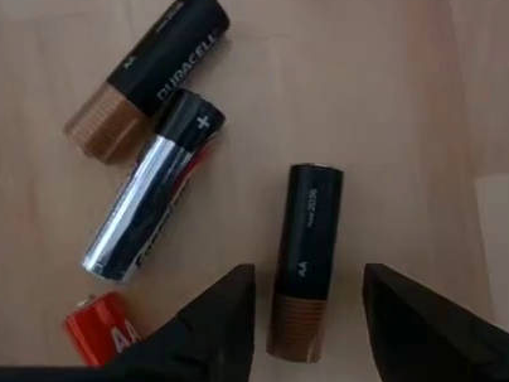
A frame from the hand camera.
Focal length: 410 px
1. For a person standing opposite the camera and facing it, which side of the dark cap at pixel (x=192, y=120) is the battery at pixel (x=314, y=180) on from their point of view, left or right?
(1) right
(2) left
2
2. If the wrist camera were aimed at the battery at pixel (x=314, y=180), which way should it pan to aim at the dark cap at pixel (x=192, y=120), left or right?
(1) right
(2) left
2
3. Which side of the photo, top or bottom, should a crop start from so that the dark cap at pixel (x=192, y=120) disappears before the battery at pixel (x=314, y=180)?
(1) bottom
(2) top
2
